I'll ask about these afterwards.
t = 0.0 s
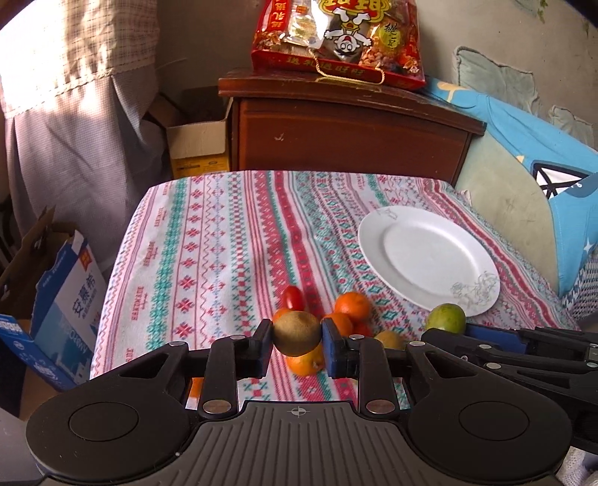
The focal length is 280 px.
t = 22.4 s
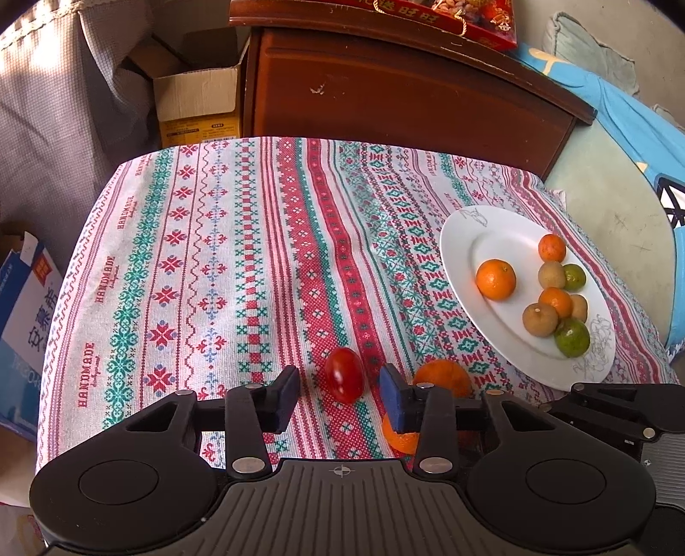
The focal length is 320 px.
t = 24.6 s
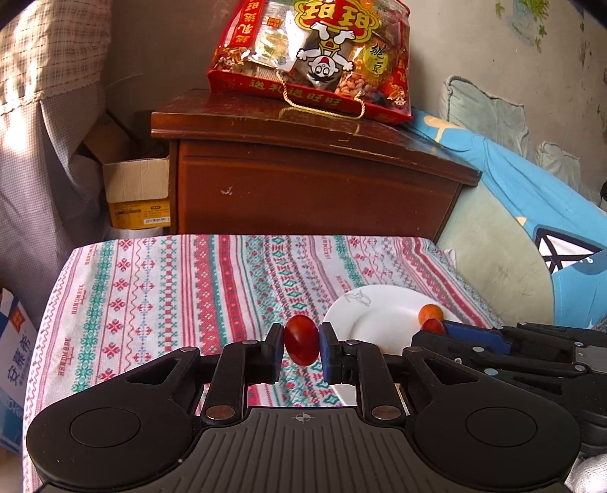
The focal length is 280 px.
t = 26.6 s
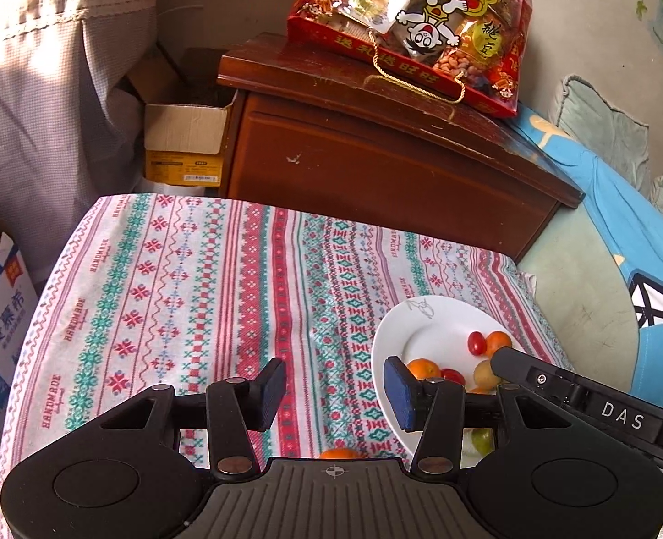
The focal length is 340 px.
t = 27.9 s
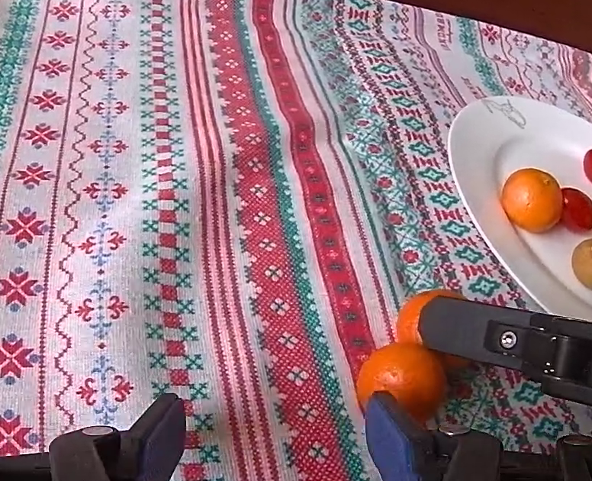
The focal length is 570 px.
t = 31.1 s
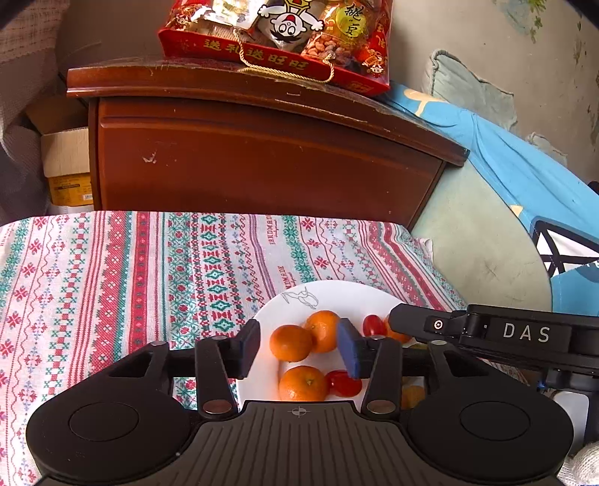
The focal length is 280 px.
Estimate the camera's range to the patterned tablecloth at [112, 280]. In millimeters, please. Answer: 204 millimeters.
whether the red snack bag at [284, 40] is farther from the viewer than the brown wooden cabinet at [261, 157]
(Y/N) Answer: Y.
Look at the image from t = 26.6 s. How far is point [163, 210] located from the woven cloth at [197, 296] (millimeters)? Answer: 111 millimeters.
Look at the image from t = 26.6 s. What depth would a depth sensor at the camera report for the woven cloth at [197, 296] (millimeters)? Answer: 275 millimeters.
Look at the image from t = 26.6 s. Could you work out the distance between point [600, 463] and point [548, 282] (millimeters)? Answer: 482 millimeters.
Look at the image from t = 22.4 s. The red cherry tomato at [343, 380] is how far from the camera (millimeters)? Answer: 160 millimeters.
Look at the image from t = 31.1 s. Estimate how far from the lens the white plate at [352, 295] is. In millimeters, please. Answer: 264 millimeters.
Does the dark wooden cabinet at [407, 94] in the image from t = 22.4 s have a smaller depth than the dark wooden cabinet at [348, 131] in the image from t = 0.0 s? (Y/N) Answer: Y.
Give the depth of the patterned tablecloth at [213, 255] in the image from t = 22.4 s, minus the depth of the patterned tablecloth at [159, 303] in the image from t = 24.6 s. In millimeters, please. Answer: -51 millimeters.
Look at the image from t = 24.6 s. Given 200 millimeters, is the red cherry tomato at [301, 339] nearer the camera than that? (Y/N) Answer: Y.
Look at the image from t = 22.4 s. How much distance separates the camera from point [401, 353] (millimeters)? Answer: 191 millimeters.
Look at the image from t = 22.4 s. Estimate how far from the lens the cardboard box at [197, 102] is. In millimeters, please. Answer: 353 millimeters.
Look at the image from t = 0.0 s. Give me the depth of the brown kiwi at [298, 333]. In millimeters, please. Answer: 134 millimeters.
